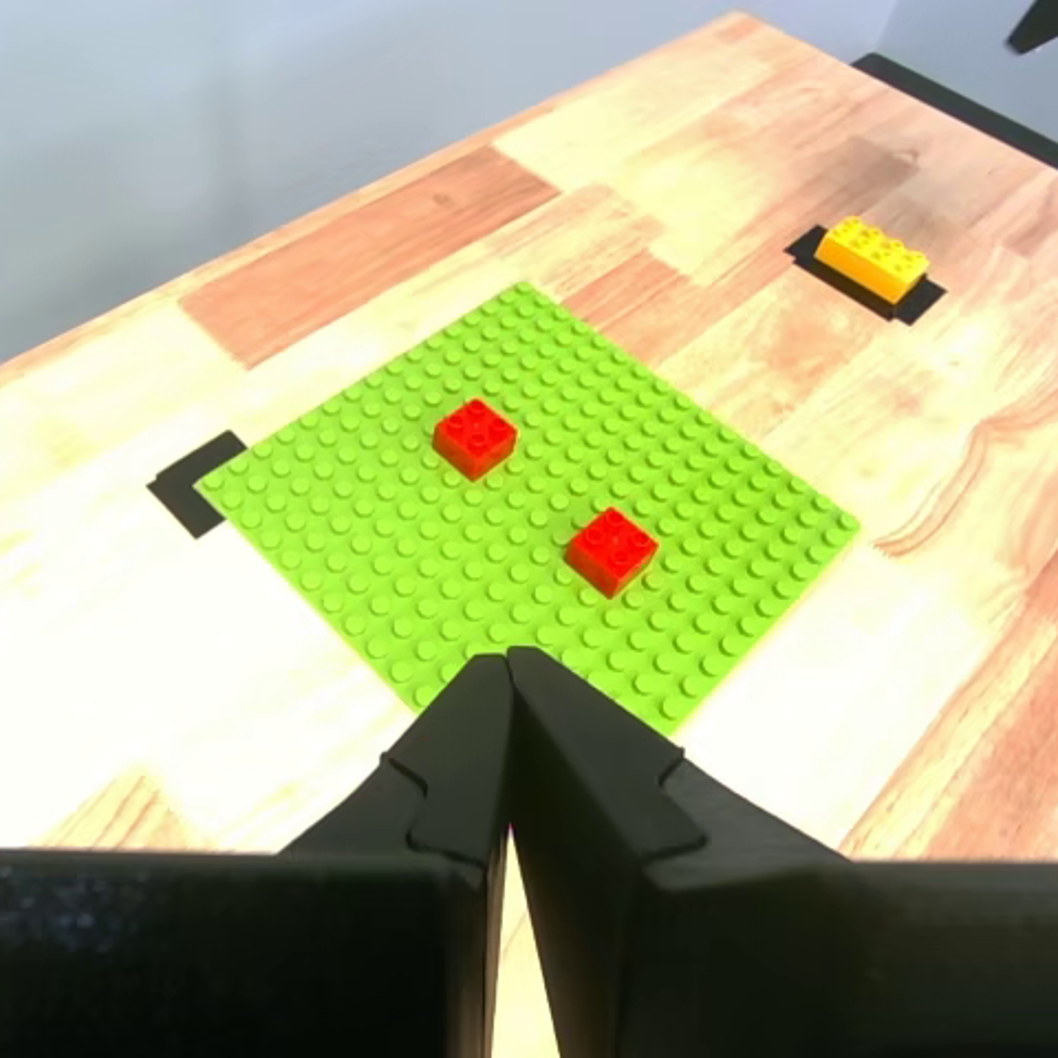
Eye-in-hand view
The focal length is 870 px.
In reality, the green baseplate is 0.252 metres wide.
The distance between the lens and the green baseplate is 0.429 metres.
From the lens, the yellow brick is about 0.579 metres away.
